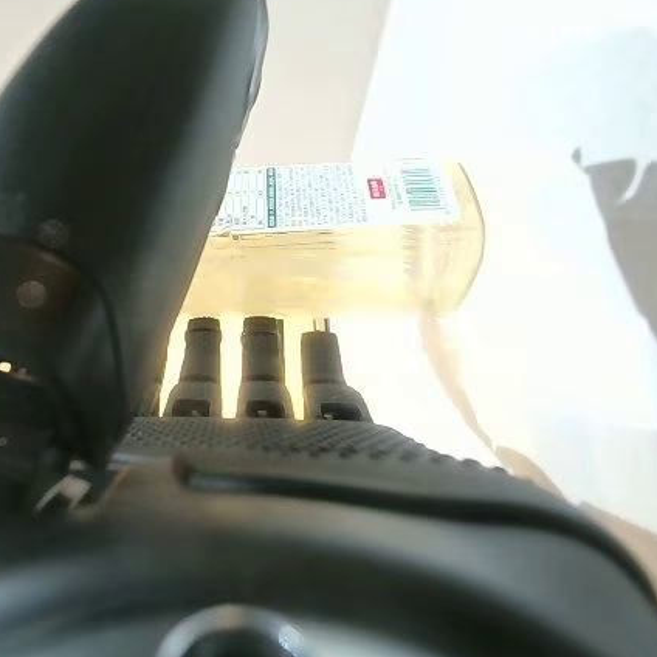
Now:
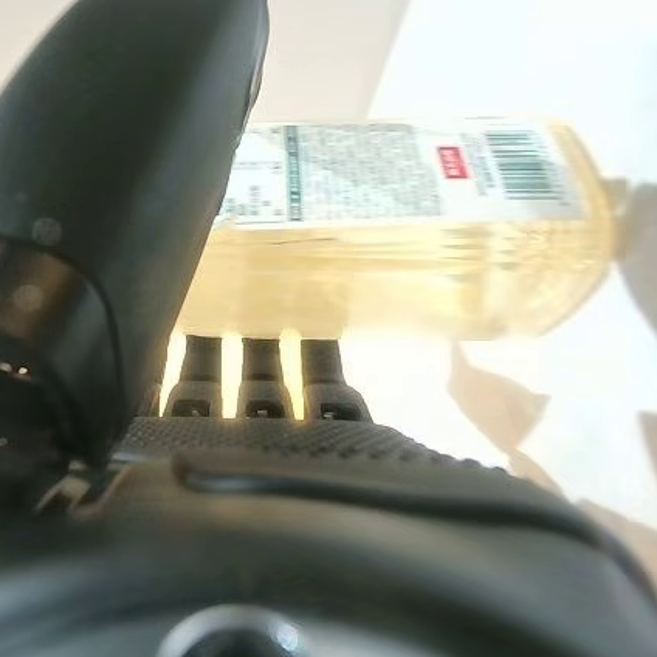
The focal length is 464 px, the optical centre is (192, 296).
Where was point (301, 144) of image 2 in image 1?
[277, 179]
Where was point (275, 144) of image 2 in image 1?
[259, 180]
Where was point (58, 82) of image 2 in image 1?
on the gripper
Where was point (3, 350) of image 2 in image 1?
on the gripper
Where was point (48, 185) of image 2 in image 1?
on the gripper
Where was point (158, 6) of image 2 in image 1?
on the gripper
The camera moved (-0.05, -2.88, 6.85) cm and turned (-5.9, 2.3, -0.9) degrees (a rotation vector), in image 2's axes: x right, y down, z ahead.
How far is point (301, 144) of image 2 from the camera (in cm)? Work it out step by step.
Match in image 1: (277, 179)
Lens distortion: small
Without the rotation = (277, 179) rotated by (5.9, -2.3, 0.9) degrees = (263, 129)
Disparity in x = 263 - 301 = -38 px
Pixels from centre = 263 - 192 = 71 px
Depth = (focal length · move right - pixels from centre · move ahead) / disparity = (464 · (-0.05) - 71 · 6.85) / (-38) = (-23.2 - 486.35) / (-38) = -509.55 / (-38) = 13.4 cm
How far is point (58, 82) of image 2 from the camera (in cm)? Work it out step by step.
Match in image 1: it moves with the camera, so can't triangulate
Depth by eye ≈ 6.1 cm
